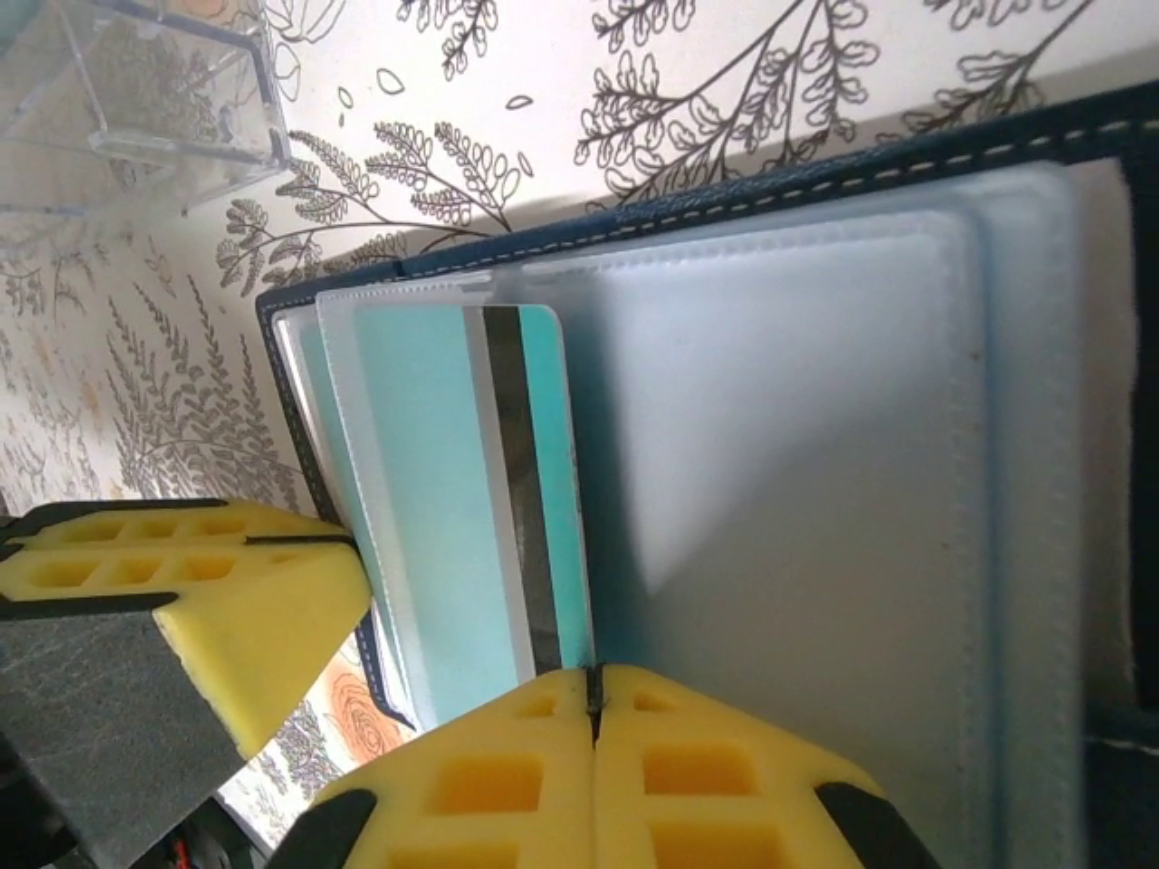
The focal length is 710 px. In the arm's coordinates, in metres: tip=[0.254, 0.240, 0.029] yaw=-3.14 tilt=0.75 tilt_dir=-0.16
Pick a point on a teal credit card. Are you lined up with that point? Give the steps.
Teal credit card: at (453, 406)
Going straight down, the gripper lands at: (638, 668)
Offset right in the picture ≈ -0.028 m
Offset up in the picture ≈ 0.034 m
Picture right, in the arm's axes = (cos(yaw), sin(yaw)) = (cos(-3.14), sin(-3.14)) = (-1.000, -0.002)
Picture up, in the arm's axes = (-sin(yaw), cos(yaw)) = (0.002, -1.000)
Move = offset right × picture right + offset up × picture up = -0.028 × (-1.000, -0.002) + 0.034 × (0.002, -1.000) = (0.028, -0.034) m
New position = tip + move = (0.254, 0.240) + (0.028, -0.034) = (0.282, 0.206) m
Length of the move = √(0.028² + (-0.034)²) = 0.044 m
Lined up (within 0.02 m)? 0.044 ≥ 0.02, so no
